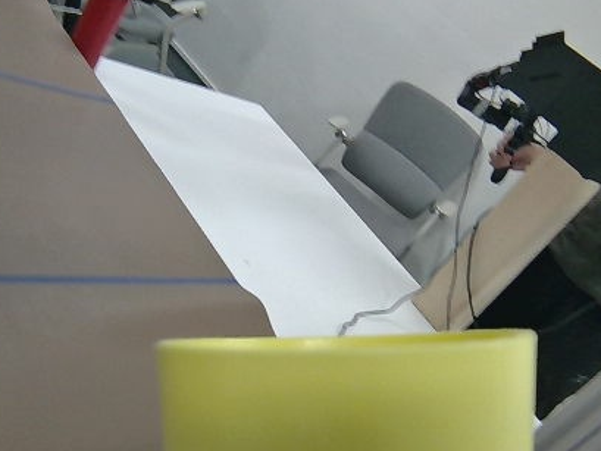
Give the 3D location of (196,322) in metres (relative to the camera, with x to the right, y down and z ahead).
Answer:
(-0.115, 0.107, 0.742)

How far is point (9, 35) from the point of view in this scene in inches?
41.14

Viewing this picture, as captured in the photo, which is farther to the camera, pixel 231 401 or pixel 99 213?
pixel 99 213

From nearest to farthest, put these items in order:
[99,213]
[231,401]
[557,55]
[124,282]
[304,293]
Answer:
[231,401] → [124,282] → [99,213] → [304,293] → [557,55]

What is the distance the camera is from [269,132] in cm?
169.9

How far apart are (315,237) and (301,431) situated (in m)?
1.257

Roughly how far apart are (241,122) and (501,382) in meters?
1.563

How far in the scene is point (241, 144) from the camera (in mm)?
1535

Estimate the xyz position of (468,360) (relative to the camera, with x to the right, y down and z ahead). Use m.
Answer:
(0.028, 0.023, 0.113)

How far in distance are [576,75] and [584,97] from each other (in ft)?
0.140

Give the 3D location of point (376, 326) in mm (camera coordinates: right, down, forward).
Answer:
(137, 182, 1211)

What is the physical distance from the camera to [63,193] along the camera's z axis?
31.22 inches

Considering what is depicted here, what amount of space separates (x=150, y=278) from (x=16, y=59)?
1.501 feet

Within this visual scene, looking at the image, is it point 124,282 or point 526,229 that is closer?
point 124,282

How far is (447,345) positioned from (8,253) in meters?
0.629

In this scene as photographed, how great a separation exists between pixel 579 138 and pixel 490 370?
118.8 cm

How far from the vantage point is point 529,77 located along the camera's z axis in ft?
4.170

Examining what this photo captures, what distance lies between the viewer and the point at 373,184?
2736 mm

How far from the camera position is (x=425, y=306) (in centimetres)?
135.4

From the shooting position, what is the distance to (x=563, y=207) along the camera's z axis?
4.002 ft

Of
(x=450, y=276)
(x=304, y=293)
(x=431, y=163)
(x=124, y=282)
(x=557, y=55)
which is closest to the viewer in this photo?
(x=124, y=282)

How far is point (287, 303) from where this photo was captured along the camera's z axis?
1.104m
